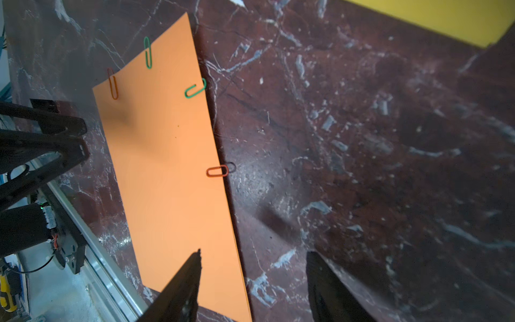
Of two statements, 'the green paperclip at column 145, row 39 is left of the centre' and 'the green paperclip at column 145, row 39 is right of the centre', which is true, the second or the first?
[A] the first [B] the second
A
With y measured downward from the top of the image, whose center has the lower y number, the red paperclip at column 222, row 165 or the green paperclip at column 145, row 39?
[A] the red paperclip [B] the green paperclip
B
